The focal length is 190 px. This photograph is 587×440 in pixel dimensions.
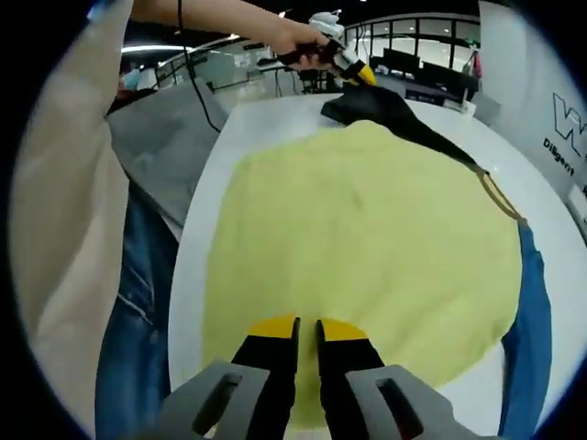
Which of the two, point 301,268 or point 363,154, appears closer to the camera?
point 301,268

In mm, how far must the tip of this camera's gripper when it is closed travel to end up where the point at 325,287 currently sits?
19

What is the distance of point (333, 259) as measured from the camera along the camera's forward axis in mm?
156

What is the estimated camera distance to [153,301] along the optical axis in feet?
0.408

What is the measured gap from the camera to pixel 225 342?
11.5 centimetres

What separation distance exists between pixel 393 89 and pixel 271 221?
2391 millimetres

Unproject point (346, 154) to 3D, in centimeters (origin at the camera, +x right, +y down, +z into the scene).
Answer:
(6.0, -10.9, 26.2)

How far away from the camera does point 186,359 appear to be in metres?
0.103

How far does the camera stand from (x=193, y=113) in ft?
0.992

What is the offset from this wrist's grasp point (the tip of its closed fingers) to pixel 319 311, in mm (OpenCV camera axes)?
(-1, 2, 2)

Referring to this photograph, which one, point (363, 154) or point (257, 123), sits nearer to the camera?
point (363, 154)

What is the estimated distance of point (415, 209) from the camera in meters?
0.187

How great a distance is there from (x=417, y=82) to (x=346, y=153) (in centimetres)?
236.2

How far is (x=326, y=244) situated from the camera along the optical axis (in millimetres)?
166

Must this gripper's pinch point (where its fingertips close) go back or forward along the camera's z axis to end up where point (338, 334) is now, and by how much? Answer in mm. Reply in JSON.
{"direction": "back", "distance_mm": 39}

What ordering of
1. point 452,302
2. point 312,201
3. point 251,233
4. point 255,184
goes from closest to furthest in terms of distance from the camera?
point 452,302 → point 251,233 → point 312,201 → point 255,184

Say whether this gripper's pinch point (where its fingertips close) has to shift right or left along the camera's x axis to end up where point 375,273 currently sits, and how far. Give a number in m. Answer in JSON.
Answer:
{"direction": "right", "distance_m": 0.045}

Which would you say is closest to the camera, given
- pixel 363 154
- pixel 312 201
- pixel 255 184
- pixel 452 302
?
pixel 452 302

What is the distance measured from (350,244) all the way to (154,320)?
0.614ft

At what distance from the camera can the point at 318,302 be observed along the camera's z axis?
0.134 m

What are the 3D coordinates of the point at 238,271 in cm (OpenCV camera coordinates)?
(-5.4, 3.5, 15.3)

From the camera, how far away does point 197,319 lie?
126mm

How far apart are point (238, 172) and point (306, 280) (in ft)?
0.595

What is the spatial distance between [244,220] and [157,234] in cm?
10.0

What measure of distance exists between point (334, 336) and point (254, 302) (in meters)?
0.072

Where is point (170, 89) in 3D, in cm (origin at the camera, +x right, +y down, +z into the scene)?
(-29.3, -30.7, 26.0)

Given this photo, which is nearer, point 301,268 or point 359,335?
point 359,335
